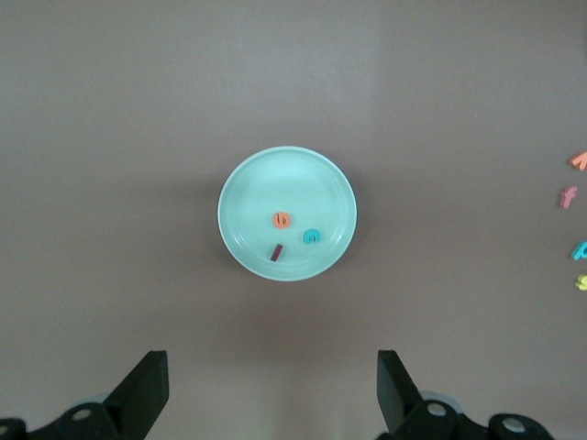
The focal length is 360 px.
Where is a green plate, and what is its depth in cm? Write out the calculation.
Location: (294, 181)
Endpoints: (217, 214), (356, 214)
Size in pixels = 356 − 217 = 139 px
Actual size ≈ 19.7 cm
Depth = focal length × actual size ÷ size in pixels = 360 × 19.7 ÷ 139 = 51.0 cm
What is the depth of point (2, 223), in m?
0.516
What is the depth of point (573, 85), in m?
0.500
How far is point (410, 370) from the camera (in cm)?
61.7
